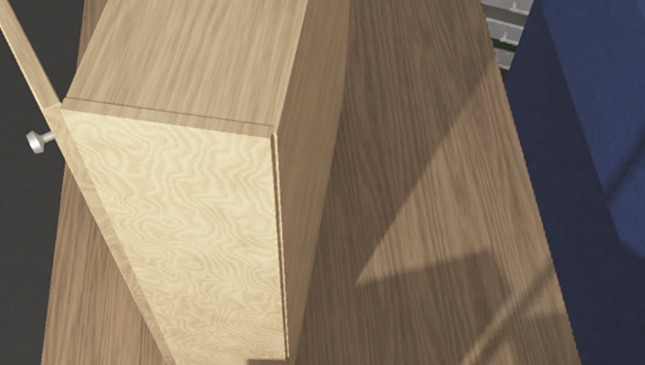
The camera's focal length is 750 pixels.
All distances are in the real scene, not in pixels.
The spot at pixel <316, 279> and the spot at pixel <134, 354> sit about 28.2 centimetres from each other.
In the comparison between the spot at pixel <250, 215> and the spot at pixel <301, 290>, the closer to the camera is the spot at pixel <250, 215>.
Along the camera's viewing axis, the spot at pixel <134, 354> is 104.2 centimetres out.
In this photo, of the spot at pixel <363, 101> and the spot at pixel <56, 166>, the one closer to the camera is the spot at pixel <363, 101>.
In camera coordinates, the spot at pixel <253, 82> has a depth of 53.9 centimetres.
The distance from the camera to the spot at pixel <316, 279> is 110.8 centimetres.
